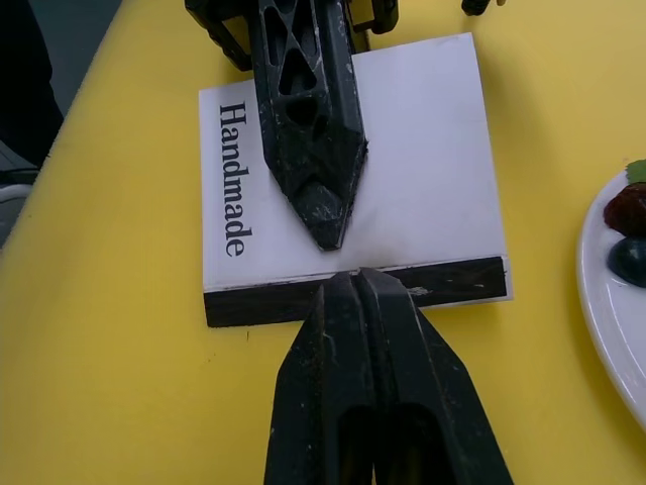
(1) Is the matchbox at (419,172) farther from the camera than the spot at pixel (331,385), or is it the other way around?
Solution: It would be the matchbox at (419,172).
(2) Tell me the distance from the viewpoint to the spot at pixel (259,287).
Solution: Estimated at 10.6 centimetres.
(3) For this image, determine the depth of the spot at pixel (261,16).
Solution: Maybe 10.5 centimetres.
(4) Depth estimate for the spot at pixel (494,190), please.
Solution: I'd say 10.3 centimetres.
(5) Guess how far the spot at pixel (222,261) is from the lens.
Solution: About 10.9 centimetres from the camera.
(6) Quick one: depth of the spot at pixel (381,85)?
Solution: 11.1 centimetres or so.
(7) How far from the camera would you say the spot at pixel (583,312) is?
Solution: That's 11.2 centimetres.
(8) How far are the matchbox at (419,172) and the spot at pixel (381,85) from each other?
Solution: The distance is about 2.8 centimetres.
